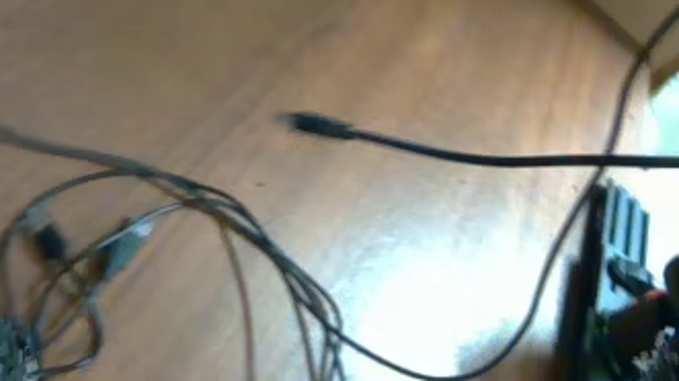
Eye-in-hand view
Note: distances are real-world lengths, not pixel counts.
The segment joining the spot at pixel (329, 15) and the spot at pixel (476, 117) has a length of 177 millimetres.
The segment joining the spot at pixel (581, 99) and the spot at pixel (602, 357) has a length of 346 millimetres.
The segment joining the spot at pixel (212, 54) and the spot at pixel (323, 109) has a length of 101 millimetres.
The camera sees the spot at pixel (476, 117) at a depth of 654 millimetres.
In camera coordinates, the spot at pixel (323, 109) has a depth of 552 millimetres.
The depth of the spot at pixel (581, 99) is 776 millimetres.
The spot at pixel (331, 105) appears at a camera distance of 559 millimetres.
